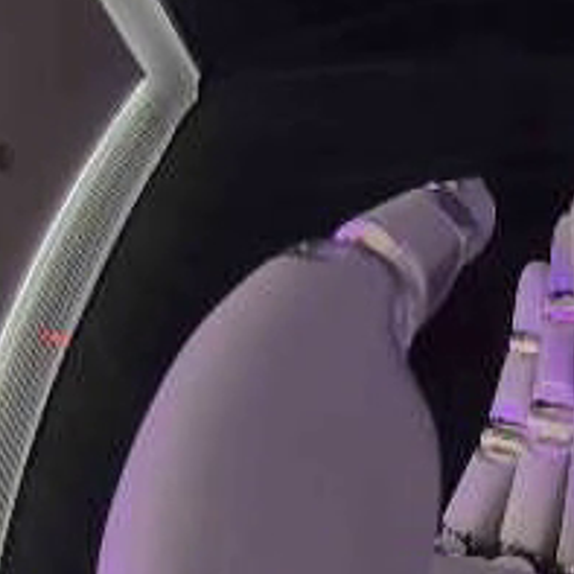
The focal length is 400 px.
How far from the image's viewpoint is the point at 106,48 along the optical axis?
4.158 ft

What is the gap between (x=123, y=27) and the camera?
1279 millimetres

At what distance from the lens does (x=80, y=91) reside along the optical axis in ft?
4.000

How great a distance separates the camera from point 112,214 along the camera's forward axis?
121.3cm

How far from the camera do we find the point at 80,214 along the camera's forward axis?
1159mm

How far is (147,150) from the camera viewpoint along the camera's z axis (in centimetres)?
131.5

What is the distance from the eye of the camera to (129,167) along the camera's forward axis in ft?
4.167

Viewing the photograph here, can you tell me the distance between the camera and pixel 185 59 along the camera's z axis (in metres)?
1.417

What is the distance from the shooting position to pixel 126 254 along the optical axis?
1.145m
